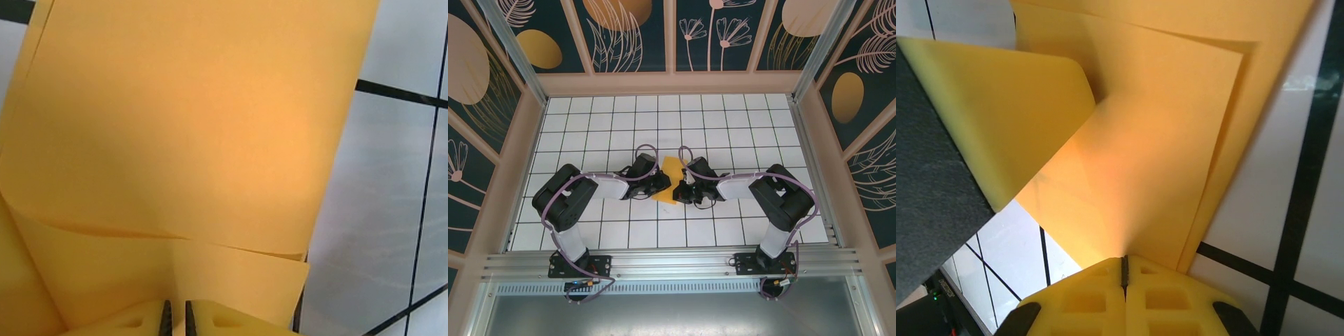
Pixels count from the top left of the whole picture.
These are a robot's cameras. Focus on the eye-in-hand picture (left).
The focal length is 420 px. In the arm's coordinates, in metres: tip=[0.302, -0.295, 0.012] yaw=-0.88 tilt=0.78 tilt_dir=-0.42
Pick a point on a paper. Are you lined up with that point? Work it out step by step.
Paper: at (195, 101)
Where the gripper would land if lowered straight down: (166, 312)
Offset right in the image ≈ 0.008 m
Offset up in the image ≈ 0.048 m
Image right, in the arm's axes = (cos(yaw), sin(yaw)) = (cos(-0.88), sin(-0.88)) = (0.637, -0.771)
Image up, in the arm's axes = (-sin(yaw), cos(yaw)) = (0.771, 0.637)
Move = offset right · image right + offset up · image up = 0.008 · (0.637, -0.771) + 0.048 · (0.771, 0.637) = (0.042, 0.024) m
New position = tip + move = (0.302, -0.295) + (0.042, 0.024) = (0.344, -0.271) m
Length of the move = √(0.042² + 0.024²) = 0.048 m
Lined up (within 0.02 m)? 0.048 ≥ 0.02, so no
